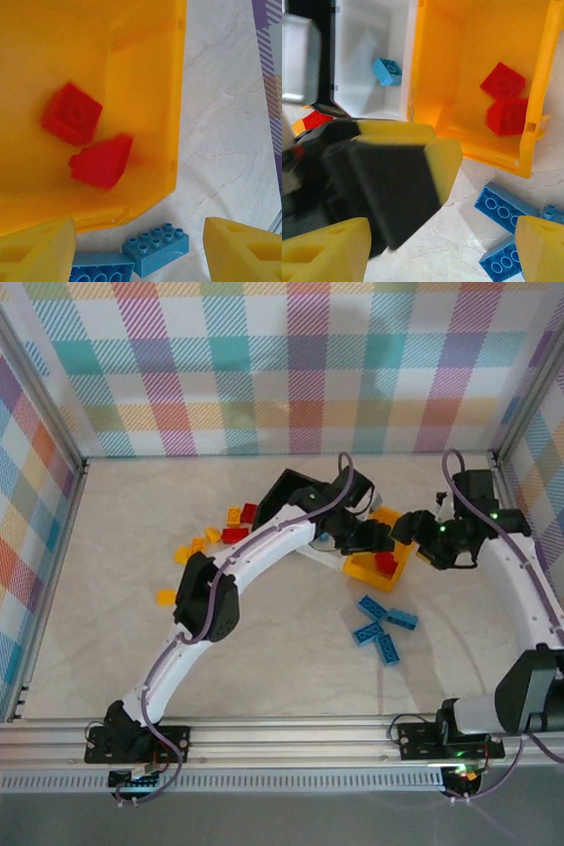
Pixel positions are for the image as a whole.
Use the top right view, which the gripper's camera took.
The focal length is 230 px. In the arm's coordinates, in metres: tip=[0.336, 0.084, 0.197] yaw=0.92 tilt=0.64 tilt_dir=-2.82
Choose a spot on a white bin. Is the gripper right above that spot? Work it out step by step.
White bin: pixel (356, 88)
Where the gripper would land: (521, 164)
Error right in the image ~ -0.209 m
Error up in the image ~ 0.082 m
Image right, in the arm's axes = (cos(yaw), sin(yaw)) = (cos(0.92), sin(0.92)) = (0.606, 0.796)
Image up, in the arm's axes = (-sin(yaw), cos(yaw)) = (-0.796, 0.606)
Move = error right * image right + error up * image up = -0.209 * (0.606, 0.796) + 0.082 * (-0.796, 0.606) = (-0.192, -0.117) m
Goal = tip + move = (0.336, 0.084) + (-0.192, -0.117) = (0.144, -0.033) m
Length of the move = sqrt((-0.192)**2 + (-0.117)**2) = 0.225 m
Lined up (within 0.02 m)? 0.225 >= 0.02, so no
